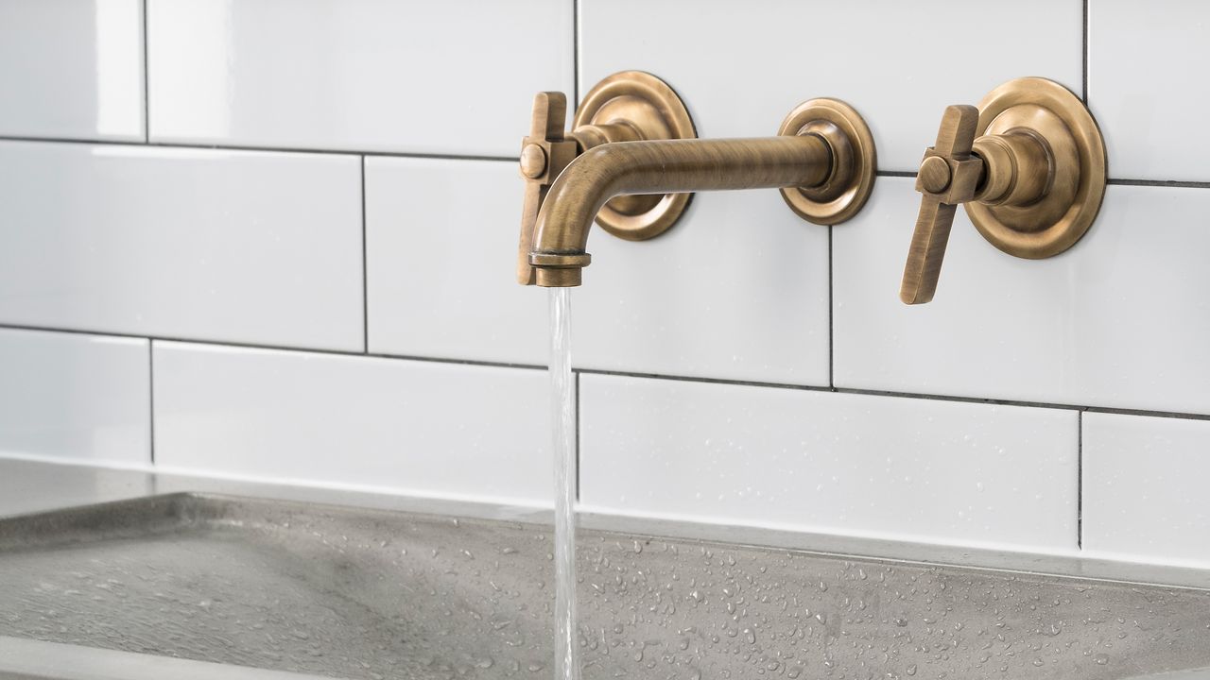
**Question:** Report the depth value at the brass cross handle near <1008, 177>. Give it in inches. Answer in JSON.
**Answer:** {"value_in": 32.1}

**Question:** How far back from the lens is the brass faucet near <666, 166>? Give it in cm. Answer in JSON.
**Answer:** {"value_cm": 79.7}

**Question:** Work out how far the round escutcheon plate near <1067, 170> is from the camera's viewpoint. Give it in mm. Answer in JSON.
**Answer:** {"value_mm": 837}

